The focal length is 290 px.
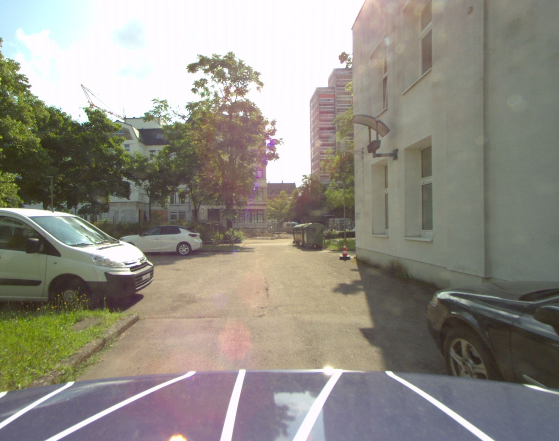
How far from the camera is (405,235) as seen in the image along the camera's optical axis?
853 centimetres

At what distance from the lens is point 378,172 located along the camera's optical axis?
30.7 feet

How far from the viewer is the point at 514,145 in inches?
182

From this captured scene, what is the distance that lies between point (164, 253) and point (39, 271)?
8.40m

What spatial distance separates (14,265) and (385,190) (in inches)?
352

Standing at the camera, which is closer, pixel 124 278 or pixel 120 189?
pixel 124 278

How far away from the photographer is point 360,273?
9628 millimetres

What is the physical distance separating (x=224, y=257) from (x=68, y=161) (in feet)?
63.2

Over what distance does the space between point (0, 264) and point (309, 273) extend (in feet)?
25.9

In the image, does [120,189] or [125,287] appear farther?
[120,189]

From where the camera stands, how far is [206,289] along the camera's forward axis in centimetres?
696

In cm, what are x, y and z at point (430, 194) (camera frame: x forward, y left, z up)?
(674, -320, 54)

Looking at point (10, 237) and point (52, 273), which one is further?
point (10, 237)

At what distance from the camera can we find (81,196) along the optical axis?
1728cm

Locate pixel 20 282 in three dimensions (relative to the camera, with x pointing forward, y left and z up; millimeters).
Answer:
(4117, 4240, -1007)

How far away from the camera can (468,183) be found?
6.30 metres

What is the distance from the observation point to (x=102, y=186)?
17.9 metres

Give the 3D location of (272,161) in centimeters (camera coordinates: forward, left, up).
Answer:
(2383, 82, 485)

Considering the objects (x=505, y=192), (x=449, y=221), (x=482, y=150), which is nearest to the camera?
(x=505, y=192)

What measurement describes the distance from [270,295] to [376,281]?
3252mm

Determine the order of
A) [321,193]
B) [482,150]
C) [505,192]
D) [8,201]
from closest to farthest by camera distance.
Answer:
[505,192] → [482,150] → [8,201] → [321,193]

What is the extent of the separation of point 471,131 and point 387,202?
3369 millimetres

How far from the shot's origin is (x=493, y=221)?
514cm
